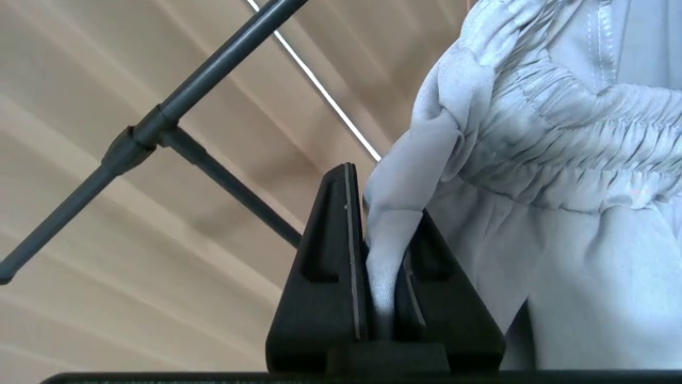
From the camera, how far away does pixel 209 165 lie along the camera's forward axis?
37.5 centimetres

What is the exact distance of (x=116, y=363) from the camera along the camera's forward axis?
2.561 feet

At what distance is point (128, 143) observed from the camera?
33.8cm
